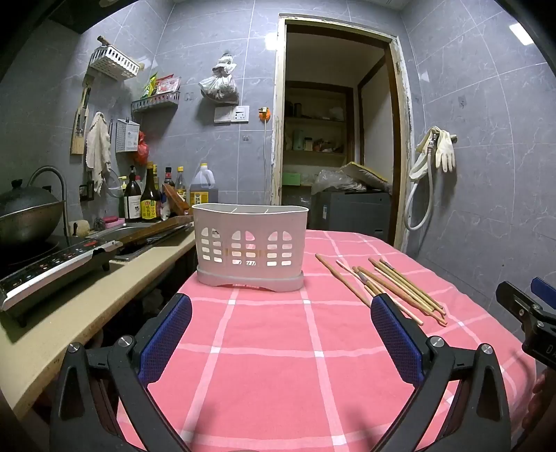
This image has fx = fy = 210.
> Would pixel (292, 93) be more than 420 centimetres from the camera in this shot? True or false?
False.
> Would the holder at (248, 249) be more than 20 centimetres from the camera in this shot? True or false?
True.
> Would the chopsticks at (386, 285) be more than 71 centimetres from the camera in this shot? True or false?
False.
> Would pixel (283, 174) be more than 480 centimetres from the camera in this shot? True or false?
False.
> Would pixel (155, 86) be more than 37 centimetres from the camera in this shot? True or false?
True.
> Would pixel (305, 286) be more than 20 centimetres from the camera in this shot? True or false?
True.
